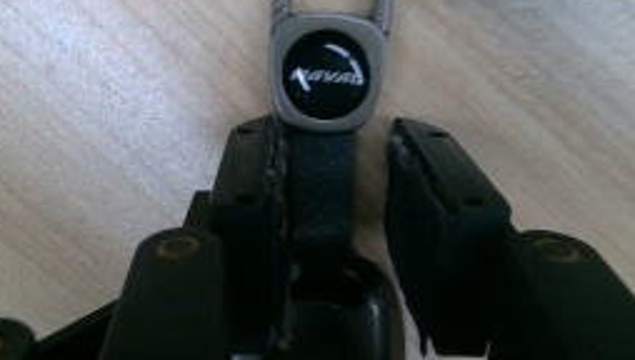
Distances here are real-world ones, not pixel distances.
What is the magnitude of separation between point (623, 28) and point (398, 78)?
4.2cm

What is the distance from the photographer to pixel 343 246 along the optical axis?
9.2 cm

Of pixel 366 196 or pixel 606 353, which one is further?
pixel 366 196

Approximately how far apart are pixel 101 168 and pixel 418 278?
0.067m

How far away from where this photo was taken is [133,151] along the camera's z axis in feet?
0.352

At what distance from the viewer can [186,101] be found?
4.11 inches

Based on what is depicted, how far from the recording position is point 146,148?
0.352ft

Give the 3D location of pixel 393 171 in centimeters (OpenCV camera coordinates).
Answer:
(1.2, -0.2, 9.0)

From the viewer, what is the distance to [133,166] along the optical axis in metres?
0.108

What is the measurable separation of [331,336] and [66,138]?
0.064m

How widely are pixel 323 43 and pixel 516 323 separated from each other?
0.046m

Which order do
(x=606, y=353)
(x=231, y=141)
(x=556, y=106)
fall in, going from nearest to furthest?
(x=606, y=353) → (x=231, y=141) → (x=556, y=106)

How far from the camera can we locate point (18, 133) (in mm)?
106

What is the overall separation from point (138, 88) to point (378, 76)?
0.049 meters

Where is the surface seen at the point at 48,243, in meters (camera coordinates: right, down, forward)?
(-0.057, 0.013, 0.113)

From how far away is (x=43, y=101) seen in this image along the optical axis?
10.4 centimetres

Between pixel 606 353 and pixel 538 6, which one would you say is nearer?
pixel 606 353

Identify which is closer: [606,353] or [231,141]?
[606,353]

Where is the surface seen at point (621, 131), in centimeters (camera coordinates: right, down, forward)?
(5.9, -1.0, 10.8)

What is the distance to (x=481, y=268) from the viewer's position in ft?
0.243

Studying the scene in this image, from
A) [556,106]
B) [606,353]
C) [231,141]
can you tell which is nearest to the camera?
[606,353]

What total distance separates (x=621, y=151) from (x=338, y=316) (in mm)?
66

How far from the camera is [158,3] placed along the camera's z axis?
98 millimetres
